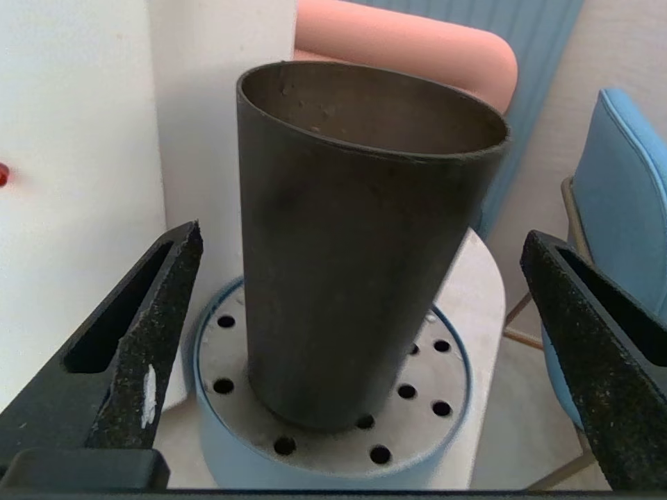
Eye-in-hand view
Depth comparison between the cup at column 355, row 264 and the point at column 638, row 226: which is farther?
The point at column 638, row 226
Distance from camera: which is greater, the point at column 340, row 42 or the point at column 190, row 207?
The point at column 340, row 42
Between the point at column 216, row 169 and the point at column 149, row 149, which is further from where the shot was taken?
The point at column 216, row 169
What depth would a depth sensor at the camera report for the point at column 199, row 450?
About 213 millimetres
Depth of the point at column 374, row 371 from the viewer?
About 155 millimetres
How far are the cup at column 355, row 264 and the point at column 199, row 450 from each other?
About 149 millimetres
Could you tell me how far apart the point at column 638, row 226 and the point at column 216, row 169 really are?
About 591 millimetres
